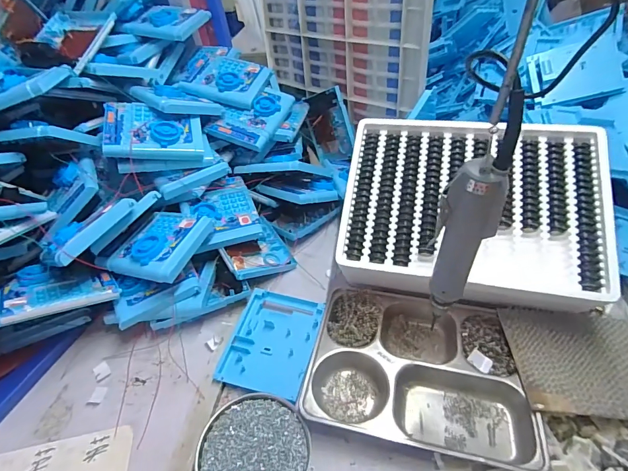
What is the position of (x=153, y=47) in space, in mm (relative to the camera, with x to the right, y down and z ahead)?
(-345, -402, 779)

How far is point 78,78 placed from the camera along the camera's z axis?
62.0cm

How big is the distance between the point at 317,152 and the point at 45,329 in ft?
2.17

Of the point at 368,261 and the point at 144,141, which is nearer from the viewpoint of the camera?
the point at 368,261

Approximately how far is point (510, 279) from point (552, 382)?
0.13m

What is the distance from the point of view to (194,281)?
598 millimetres

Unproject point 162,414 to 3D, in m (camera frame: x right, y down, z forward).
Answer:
(-0.207, 0.243, 0.517)

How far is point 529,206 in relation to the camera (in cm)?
53.5

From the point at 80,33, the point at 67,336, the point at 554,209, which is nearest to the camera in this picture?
the point at 554,209

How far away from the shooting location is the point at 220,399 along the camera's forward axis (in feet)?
1.75

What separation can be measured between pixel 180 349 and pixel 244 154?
405 mm

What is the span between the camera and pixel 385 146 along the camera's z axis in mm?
607

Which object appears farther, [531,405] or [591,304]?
[591,304]

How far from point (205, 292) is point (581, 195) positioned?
569mm

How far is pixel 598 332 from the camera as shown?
548mm

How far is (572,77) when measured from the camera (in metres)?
0.80

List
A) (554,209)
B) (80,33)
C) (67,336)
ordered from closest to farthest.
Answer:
(554,209) < (67,336) < (80,33)

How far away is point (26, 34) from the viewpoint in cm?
65.8

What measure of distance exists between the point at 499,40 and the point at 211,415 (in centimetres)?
104.7

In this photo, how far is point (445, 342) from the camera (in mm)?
576

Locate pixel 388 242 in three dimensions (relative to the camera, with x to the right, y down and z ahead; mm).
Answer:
(107, 9, 550)

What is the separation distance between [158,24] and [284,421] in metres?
0.79
